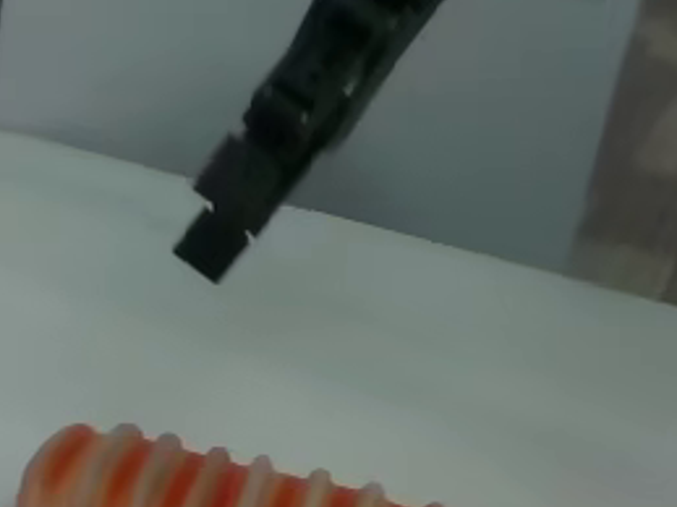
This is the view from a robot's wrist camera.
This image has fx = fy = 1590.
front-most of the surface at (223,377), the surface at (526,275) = surface at (223,377)
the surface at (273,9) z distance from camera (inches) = 36
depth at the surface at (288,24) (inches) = 36
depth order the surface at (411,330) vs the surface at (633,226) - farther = surface at (633,226)
